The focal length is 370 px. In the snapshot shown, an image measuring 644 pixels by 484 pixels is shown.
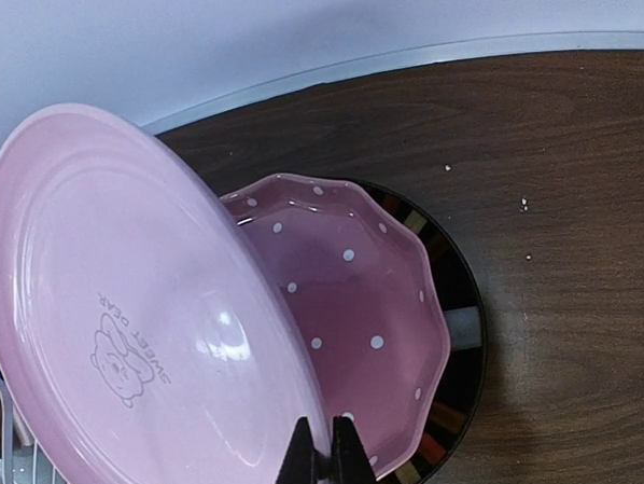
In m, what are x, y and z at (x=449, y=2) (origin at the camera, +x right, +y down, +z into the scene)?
(0.101, -0.189, 0.234)

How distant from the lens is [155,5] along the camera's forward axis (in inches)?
9.46

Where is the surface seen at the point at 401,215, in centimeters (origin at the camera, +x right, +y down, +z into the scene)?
(4.8, -1.6, 21.8)

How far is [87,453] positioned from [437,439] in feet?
0.636

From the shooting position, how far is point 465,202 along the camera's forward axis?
0.754 ft

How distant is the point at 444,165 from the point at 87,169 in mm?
216

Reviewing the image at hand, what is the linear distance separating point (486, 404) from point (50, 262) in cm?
24.9

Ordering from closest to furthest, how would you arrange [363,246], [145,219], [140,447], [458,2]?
1. [145,219]
2. [140,447]
3. [363,246]
4. [458,2]

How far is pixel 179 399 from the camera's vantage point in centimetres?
12.3

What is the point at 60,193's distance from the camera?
0.122 m

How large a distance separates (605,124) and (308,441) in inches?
10.95

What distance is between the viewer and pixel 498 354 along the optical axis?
19.8cm

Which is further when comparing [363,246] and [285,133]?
[285,133]

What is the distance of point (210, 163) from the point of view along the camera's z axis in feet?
1.075

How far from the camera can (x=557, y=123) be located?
0.712ft

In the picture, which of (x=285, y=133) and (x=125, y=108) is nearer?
(x=285, y=133)

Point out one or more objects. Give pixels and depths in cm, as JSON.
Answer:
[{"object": "red-pink dotted plate", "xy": [351, 306], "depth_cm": 19.1}, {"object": "dark brown plate", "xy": [459, 349], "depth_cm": 18.5}, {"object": "light pink plate", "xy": [136, 327], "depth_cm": 12.4}]

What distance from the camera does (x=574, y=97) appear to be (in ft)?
0.705
